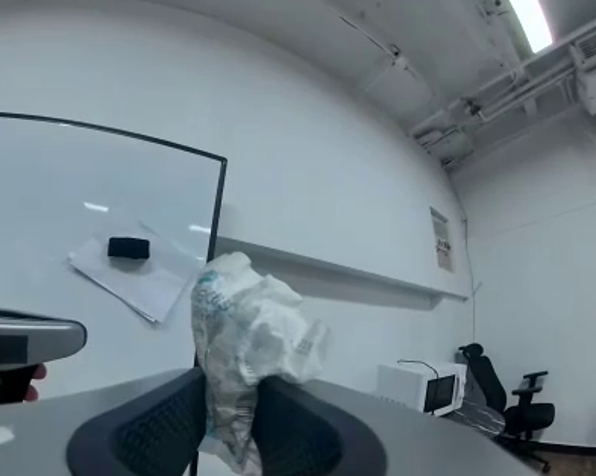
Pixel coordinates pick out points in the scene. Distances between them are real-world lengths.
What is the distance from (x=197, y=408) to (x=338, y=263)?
3.946ft

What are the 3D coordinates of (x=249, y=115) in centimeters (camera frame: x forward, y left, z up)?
(119.8, 24.0, 68.5)

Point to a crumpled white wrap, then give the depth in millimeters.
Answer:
(244, 320), 88 millimeters

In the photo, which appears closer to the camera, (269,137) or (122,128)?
(122,128)

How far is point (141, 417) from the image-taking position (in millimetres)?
44

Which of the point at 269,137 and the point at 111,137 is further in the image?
the point at 269,137

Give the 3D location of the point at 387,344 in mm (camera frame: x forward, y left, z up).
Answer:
(1586, -682, -752)

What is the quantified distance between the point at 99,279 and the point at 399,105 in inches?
111.64

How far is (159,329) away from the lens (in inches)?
19.99

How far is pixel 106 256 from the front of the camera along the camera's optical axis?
472 millimetres

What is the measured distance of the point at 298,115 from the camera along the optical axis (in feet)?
4.75

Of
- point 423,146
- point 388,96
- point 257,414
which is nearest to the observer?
point 257,414

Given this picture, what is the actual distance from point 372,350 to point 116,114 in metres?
1.99

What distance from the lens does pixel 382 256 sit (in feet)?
5.02

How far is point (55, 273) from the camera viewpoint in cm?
37.3

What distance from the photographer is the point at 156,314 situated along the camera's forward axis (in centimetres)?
51.3

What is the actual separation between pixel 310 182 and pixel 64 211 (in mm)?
1146

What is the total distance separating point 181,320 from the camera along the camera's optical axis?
551 millimetres
